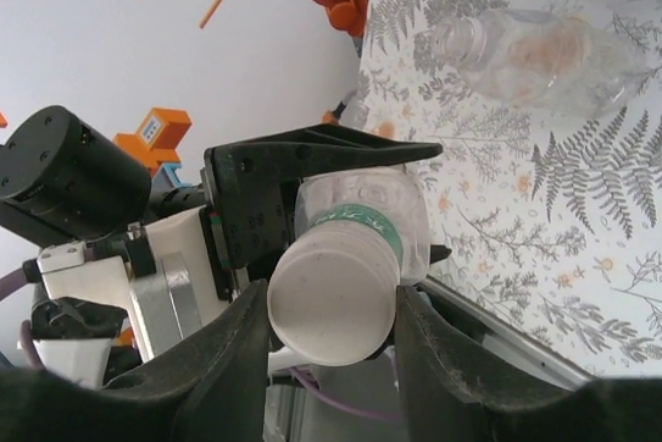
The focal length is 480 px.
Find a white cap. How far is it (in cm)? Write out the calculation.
Pixel: (332, 291)
Edges: (323, 363), (342, 221)
Size in the image = sqrt((342 - 323)**2 + (363 - 221)**2) = 143 px
True size ~ 4.6 cm
Distance from the camera = focal length * true size / size in the image = 480 * 4.6 / 143 = 15.4 cm
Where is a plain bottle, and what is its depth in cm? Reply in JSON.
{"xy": [524, 59], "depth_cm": 30.7}
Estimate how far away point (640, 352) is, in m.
0.35
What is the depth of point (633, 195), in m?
0.35
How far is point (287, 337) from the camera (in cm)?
14.8
